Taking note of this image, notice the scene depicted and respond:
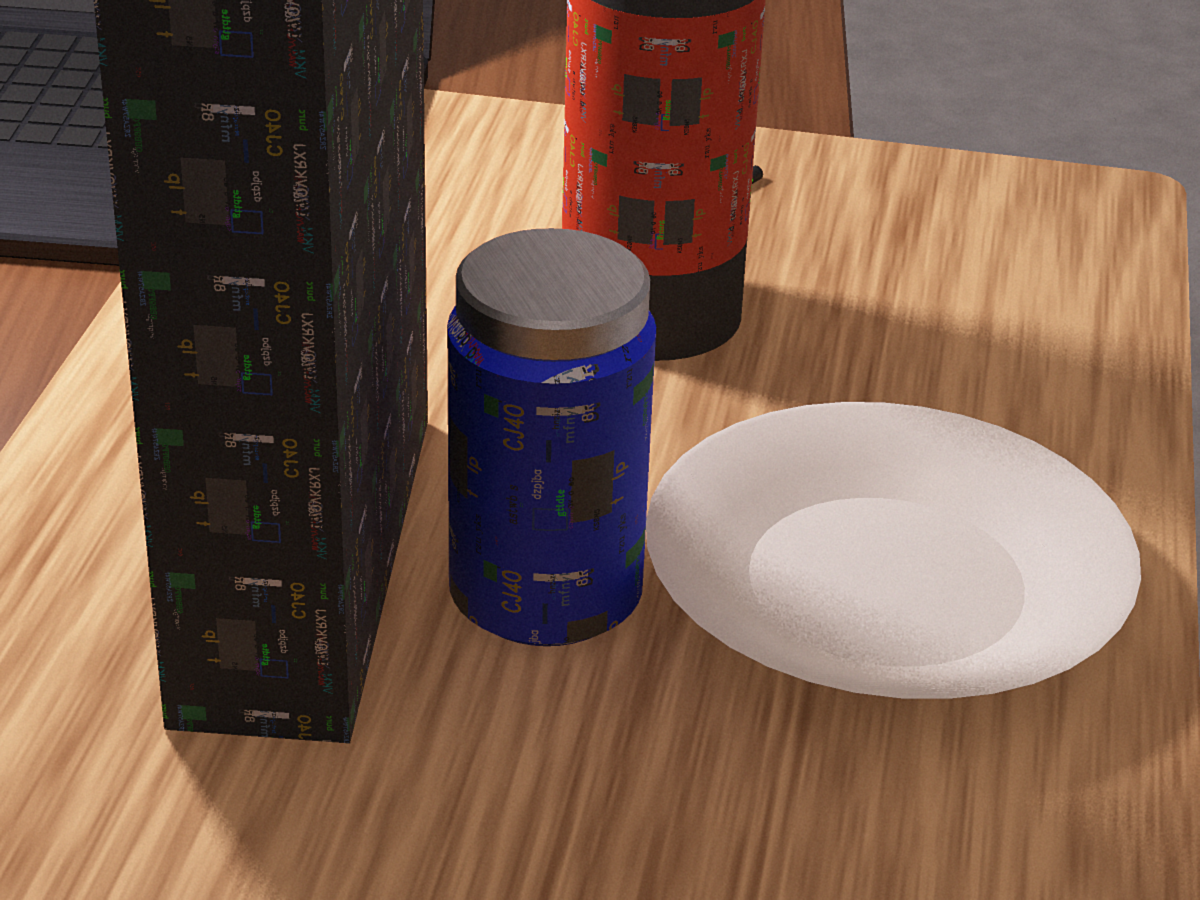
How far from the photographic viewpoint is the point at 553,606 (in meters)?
0.797

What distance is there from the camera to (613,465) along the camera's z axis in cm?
77.3

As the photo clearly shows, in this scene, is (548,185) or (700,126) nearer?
(700,126)

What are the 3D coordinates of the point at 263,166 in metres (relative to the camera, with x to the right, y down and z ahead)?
(-0.092, -0.078, 0.652)

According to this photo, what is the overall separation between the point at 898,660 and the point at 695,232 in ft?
0.695

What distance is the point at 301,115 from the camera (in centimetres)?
64.3

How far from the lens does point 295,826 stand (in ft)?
2.423

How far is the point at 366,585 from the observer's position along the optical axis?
2.567 ft

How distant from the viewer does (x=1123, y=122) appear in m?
3.232

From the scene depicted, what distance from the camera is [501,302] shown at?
0.747 m

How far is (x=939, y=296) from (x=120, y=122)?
0.459 meters

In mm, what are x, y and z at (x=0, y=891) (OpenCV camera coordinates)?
(-179, 132, 712)

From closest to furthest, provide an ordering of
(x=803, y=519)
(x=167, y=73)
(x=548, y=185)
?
(x=167, y=73), (x=803, y=519), (x=548, y=185)

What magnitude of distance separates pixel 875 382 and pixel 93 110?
15.64 inches

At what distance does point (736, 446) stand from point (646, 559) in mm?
59

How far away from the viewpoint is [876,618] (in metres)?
0.826

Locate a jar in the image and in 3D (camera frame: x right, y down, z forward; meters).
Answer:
(549,434), at (-0.016, -0.005, 0.757)
